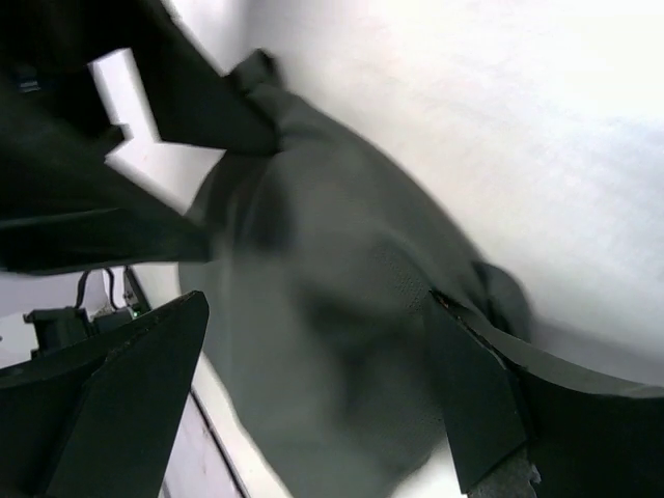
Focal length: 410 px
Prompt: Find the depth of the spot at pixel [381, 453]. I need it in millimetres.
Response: 176 millimetres.

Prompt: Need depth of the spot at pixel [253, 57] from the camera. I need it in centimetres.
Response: 21 centimetres.

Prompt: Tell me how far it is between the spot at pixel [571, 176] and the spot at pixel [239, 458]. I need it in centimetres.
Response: 38 centimetres.

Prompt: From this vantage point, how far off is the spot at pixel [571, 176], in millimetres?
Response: 112 millimetres.

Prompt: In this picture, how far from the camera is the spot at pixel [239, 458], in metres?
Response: 0.38 metres.

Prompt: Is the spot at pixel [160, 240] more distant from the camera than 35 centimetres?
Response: No.

